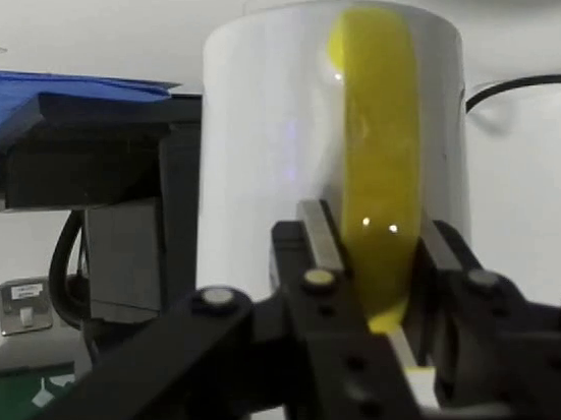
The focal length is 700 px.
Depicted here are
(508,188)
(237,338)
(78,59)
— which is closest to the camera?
(237,338)

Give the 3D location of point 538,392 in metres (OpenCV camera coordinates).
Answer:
(0.033, 0.023, 0.095)

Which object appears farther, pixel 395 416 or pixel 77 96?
pixel 77 96

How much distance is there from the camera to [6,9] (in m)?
0.32

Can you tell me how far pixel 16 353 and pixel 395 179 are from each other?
116.1 cm

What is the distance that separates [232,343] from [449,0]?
289 millimetres

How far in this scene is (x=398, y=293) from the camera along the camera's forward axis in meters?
0.15

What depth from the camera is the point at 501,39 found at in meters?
0.44

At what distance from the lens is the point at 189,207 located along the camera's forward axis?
1.779 ft

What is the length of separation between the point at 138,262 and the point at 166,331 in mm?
462

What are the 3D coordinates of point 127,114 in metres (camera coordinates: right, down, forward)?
(-0.115, -0.072, 0.513)

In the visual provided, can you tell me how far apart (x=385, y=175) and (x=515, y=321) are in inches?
1.64

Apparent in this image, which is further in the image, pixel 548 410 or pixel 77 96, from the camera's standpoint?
pixel 77 96

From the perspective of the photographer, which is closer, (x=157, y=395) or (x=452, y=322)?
(x=157, y=395)

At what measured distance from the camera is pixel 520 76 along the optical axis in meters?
0.56

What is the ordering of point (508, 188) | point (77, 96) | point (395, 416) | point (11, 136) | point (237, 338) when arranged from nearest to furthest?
point (395, 416) → point (237, 338) → point (77, 96) → point (11, 136) → point (508, 188)

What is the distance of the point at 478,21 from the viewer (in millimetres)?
399

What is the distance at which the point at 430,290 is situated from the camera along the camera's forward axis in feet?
0.46

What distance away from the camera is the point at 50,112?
19.20 inches

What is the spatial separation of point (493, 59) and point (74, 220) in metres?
0.73

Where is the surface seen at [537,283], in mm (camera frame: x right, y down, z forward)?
(245, 69, 701)

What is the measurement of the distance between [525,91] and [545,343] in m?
0.58

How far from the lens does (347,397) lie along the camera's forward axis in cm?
9.1
